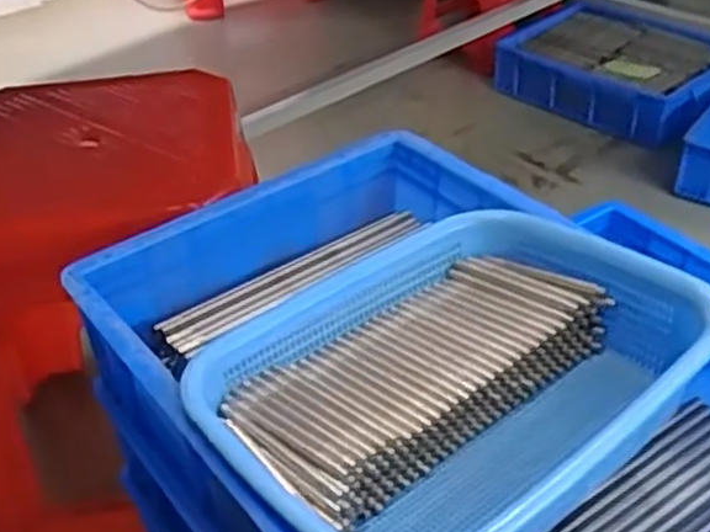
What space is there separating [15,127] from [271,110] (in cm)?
75.0

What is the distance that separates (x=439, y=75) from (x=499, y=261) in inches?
49.65

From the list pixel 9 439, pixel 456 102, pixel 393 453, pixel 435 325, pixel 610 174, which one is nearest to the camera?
pixel 393 453

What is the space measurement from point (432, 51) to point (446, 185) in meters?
1.20

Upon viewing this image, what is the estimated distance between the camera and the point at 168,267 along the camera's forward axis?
2.000ft

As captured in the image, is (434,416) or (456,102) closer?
(434,416)

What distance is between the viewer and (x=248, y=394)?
0.50m

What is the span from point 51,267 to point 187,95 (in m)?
0.25

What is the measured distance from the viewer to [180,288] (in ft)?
2.05

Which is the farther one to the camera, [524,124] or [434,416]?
[524,124]

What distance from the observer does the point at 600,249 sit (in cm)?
56.9

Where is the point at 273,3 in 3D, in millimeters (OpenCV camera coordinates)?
(-221, -705, 2339)

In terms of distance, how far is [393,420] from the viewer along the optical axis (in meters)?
0.49

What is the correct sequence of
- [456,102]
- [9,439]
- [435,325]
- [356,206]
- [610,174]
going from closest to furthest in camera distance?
[435,325] < [356,206] < [9,439] < [610,174] < [456,102]

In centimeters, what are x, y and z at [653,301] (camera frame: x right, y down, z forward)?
(18.2, 2.2, 54.6)

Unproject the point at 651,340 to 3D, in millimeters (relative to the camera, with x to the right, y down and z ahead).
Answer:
(186, 47, 560)

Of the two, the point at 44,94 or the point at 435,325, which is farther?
the point at 44,94

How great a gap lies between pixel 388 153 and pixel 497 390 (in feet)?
0.77

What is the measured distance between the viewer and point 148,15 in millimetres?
2121

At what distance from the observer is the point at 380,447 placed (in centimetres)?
47.5

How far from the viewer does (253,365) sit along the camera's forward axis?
515 millimetres

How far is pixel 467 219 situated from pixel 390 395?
0.16 metres

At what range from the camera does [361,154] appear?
26.91 inches
